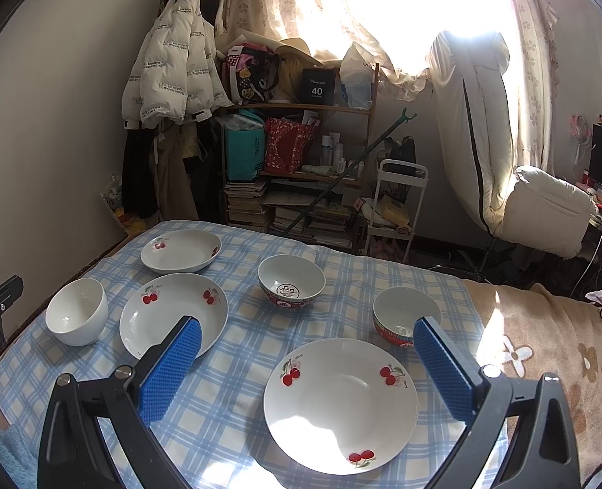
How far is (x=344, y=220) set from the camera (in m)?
1.19

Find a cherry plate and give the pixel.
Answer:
(340, 405)

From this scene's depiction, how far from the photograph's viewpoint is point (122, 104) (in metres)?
0.71

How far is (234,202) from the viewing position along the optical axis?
3.990 feet

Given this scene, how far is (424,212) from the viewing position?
52.08 inches

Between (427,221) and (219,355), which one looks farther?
(427,221)

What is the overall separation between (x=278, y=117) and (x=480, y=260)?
1425 millimetres

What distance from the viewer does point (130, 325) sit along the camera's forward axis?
0.32 m

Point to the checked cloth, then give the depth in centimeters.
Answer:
(244, 354), 32.7 centimeters

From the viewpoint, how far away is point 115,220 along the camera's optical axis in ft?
3.70

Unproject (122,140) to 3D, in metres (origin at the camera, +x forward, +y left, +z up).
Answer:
(1.023, 0.975, 0.562)

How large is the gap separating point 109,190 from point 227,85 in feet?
2.55

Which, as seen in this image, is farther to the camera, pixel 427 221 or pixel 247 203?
pixel 427 221

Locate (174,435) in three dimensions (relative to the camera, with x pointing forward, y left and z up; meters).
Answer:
(0.208, 0.155, -0.231)

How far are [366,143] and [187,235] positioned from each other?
901 mm

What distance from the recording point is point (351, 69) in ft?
2.79

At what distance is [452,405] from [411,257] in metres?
1.38

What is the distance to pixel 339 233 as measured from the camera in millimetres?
1250

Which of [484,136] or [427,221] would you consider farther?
[427,221]
